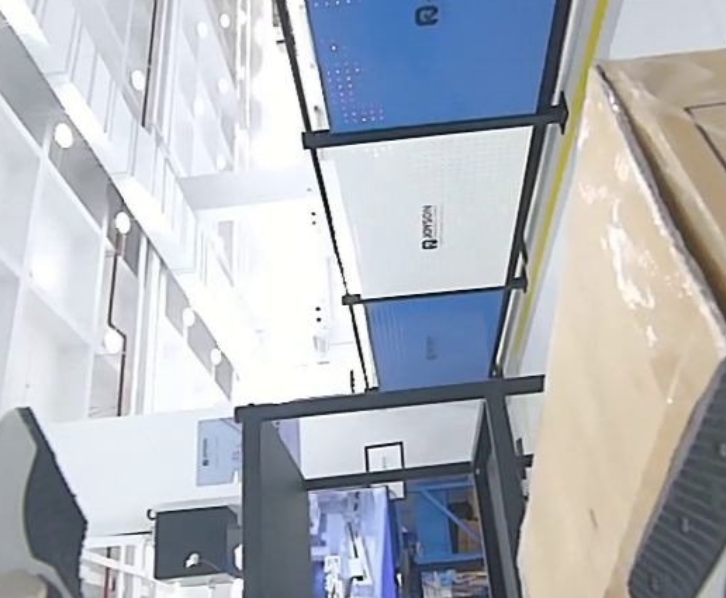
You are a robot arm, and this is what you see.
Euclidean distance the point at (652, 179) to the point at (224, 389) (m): 6.19
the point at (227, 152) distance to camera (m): 6.47
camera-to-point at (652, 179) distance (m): 0.14
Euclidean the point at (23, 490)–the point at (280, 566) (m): 0.86
